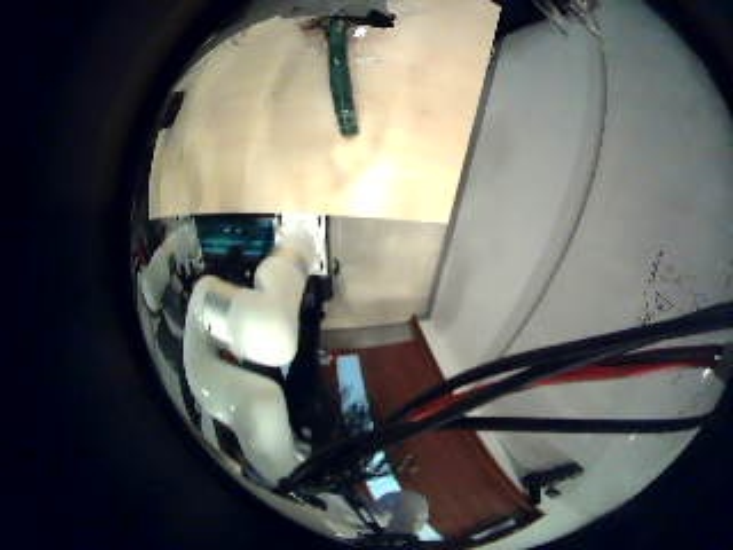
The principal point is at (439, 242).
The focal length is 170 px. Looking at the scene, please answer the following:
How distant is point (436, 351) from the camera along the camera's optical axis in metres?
1.28

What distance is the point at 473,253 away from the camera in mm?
1089

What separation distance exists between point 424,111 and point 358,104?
143 mm

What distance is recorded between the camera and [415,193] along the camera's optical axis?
0.40 meters

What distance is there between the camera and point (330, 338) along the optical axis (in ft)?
4.07

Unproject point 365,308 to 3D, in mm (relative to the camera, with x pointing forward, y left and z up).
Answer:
(1365, 648, -572)

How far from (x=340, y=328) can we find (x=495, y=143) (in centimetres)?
192.7

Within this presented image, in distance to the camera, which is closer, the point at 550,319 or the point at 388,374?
the point at 550,319

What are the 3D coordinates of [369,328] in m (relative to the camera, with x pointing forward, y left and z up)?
(1.457, 0.665, -0.821)

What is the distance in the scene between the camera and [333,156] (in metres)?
0.29

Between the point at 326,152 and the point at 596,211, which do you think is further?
the point at 596,211

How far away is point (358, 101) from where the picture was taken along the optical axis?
26.1 centimetres

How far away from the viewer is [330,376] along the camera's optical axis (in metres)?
0.93

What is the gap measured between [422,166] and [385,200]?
0.12m

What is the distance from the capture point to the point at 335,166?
301 mm

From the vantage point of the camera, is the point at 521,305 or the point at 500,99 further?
the point at 500,99

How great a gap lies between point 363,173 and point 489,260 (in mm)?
809

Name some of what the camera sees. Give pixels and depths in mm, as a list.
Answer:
- desk (344, 150): 295 mm
